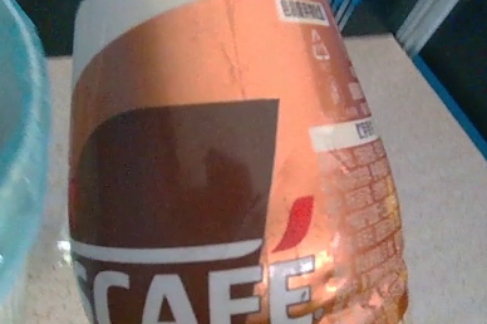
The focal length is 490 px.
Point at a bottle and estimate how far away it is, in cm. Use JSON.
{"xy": [234, 212], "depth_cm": 5.8}
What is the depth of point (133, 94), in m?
0.061
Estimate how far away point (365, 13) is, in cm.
83.1
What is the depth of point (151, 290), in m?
0.059
